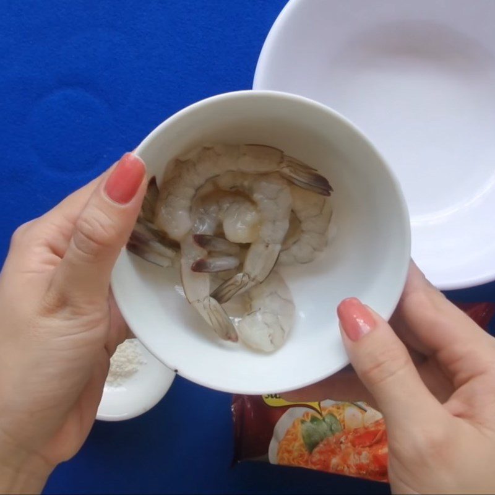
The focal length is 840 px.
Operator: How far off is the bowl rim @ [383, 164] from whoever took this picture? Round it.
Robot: roughly 30 cm
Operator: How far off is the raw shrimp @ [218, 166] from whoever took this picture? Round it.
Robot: roughly 32 cm
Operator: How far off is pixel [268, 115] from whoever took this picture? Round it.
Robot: roughly 31 cm
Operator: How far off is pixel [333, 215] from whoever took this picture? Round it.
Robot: roughly 34 cm
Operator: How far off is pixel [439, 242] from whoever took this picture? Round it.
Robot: roughly 41 cm
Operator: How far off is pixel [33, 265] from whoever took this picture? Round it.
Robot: roughly 33 cm
